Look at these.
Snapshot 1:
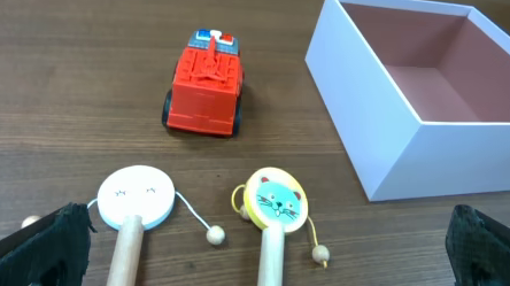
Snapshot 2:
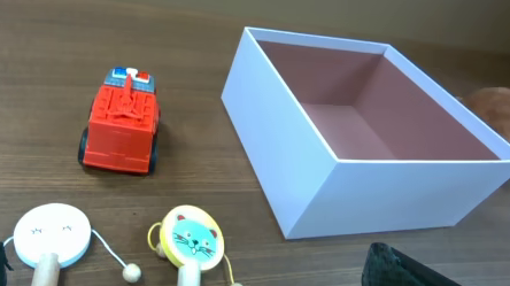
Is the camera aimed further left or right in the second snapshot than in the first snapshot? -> right
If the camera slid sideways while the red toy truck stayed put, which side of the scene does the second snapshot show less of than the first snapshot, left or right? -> left
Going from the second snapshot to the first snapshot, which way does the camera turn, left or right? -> left
